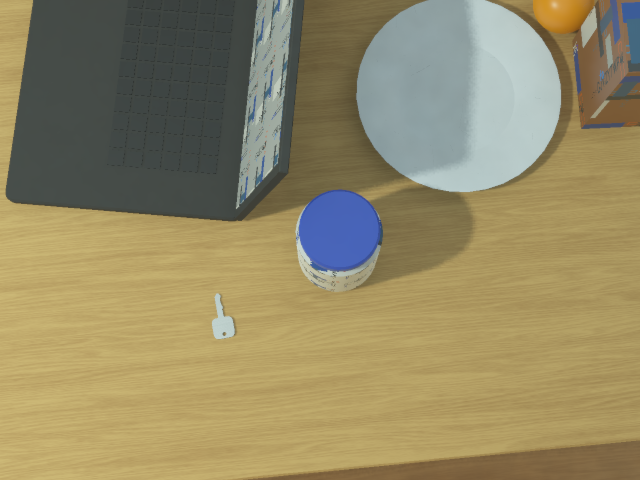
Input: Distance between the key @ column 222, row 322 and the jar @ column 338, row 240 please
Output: 178 mm
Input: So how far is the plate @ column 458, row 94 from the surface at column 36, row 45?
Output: 442 mm
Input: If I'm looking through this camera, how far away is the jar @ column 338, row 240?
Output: 951 mm
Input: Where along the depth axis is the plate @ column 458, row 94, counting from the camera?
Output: 1104 mm
